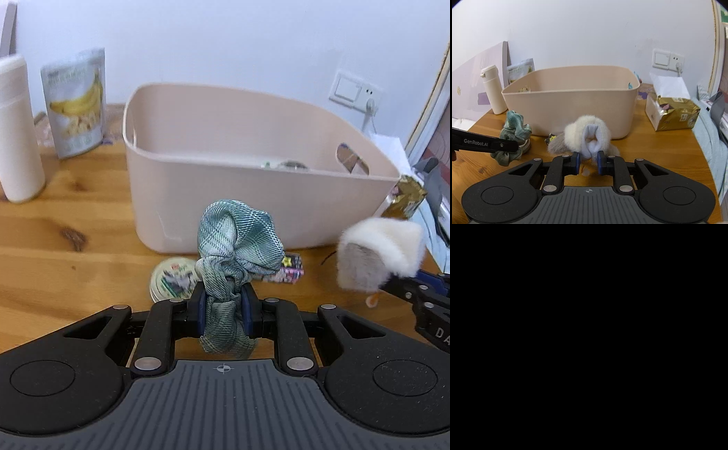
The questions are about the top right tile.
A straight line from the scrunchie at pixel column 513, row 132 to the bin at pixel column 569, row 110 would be 103 mm long.
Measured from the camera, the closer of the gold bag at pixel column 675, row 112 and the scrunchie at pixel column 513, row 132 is the scrunchie.
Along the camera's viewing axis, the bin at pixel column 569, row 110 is 218 mm out.
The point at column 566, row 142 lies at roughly 134 mm from the camera.
